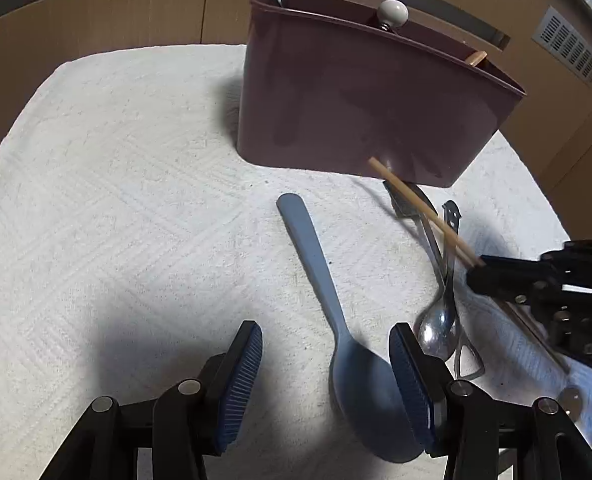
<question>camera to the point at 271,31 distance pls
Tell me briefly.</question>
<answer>I'd estimate 0.122 m.</answer>
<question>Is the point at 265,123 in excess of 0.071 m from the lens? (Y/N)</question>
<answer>Y</answer>
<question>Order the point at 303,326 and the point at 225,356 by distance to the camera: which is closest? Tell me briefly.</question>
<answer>The closer one is the point at 225,356.</answer>
